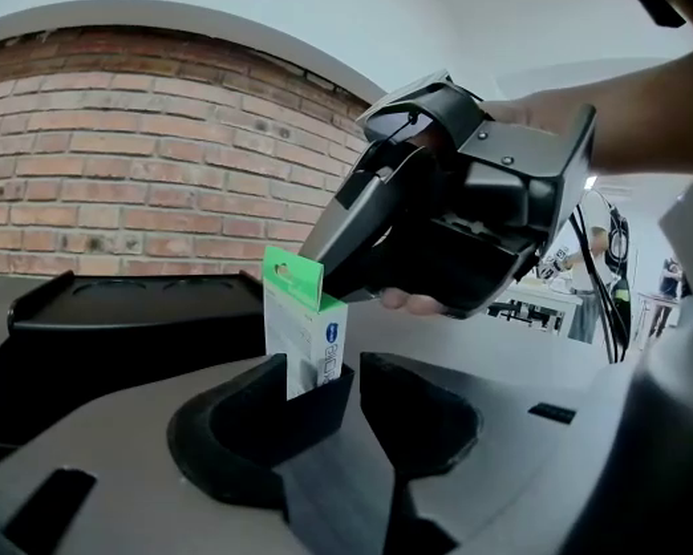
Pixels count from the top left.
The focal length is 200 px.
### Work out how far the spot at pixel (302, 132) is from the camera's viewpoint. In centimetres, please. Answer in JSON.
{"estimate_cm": 50.5}

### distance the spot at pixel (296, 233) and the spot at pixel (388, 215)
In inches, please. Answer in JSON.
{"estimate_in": 19.5}

